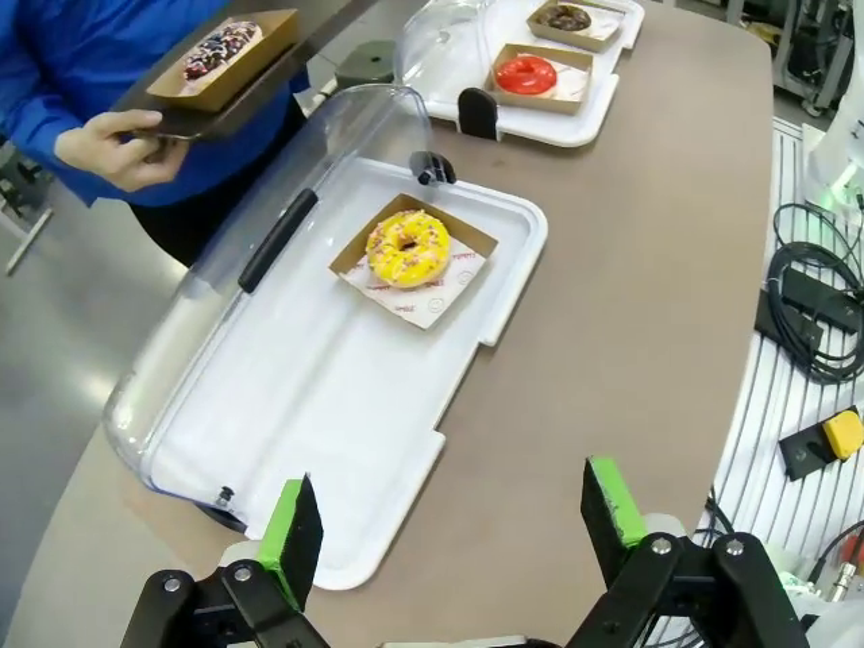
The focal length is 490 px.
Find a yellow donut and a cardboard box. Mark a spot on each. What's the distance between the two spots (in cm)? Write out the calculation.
Yellow donut: at (409, 243), depth ≈ 54.2 cm
Cardboard box: at (421, 307), depth ≈ 51.2 cm
Offset in the image plane ≈ 7.4 cm
Depth offset = 54.2 - 51.2 = 3.0 cm
Straight-line distance = sqrt(offset in the image plane^2 + depth offset^2) = sqrt(7.4^2 + 3.0^2) = 8.0 cm
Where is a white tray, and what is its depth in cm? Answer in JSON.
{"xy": [311, 381], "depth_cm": 50.4}
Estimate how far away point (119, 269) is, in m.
1.960
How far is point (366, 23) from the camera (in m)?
2.432
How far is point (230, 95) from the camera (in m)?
0.397
